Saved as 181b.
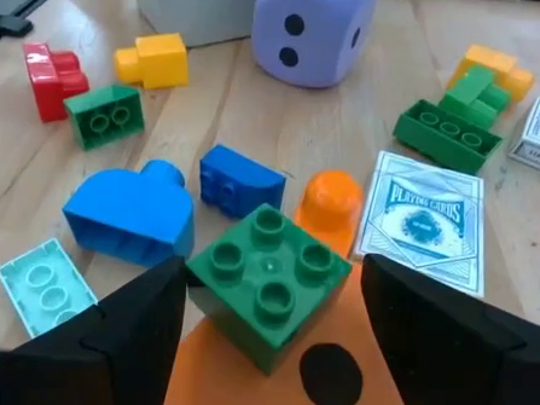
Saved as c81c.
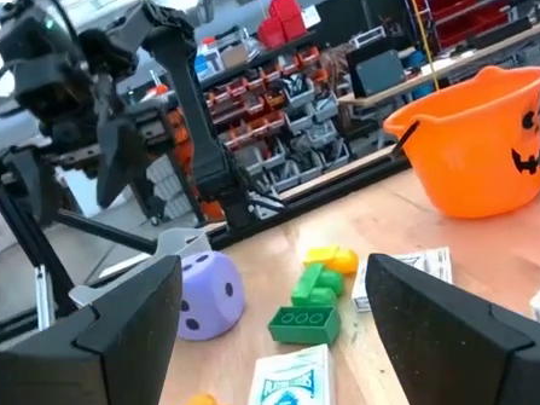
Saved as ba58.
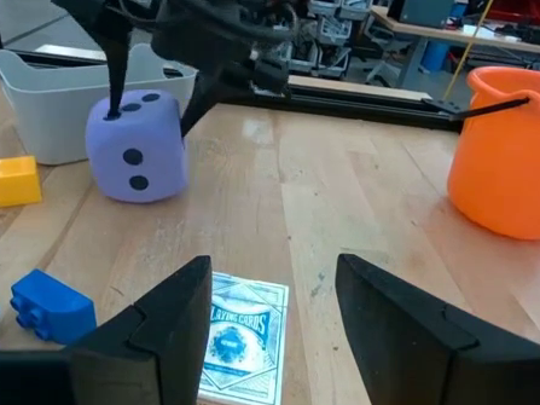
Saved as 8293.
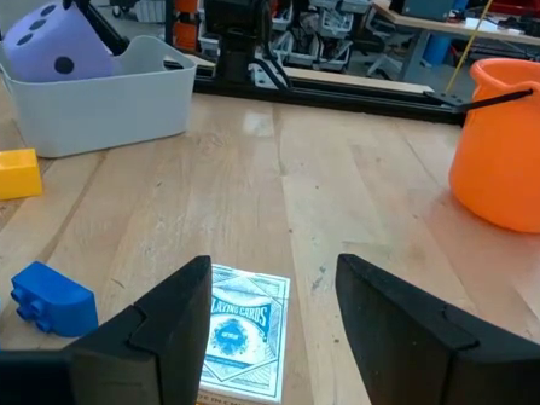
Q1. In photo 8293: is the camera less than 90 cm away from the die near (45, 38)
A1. Yes.

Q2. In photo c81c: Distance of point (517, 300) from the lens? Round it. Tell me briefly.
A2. About 33 cm.

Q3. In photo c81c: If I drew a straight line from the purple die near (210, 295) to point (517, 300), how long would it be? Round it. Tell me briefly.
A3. Just about 29 cm.

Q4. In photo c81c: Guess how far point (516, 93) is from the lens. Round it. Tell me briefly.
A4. Somewhere near 39 cm.

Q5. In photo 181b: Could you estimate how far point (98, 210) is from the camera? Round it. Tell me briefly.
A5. 19 cm from the camera.

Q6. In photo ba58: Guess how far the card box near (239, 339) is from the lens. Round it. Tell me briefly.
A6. I'd say 24 cm.

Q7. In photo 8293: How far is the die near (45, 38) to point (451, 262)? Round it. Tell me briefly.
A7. It's about 42 cm.

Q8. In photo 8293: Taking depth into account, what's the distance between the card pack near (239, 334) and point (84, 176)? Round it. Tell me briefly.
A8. About 23 cm, straight-line.

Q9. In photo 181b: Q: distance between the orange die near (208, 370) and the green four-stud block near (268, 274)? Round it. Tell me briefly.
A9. The distance is about 3 cm.

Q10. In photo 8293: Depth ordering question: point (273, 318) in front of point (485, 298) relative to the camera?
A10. Yes.

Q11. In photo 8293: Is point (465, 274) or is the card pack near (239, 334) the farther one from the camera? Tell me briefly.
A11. Point (465, 274) is the farther one.

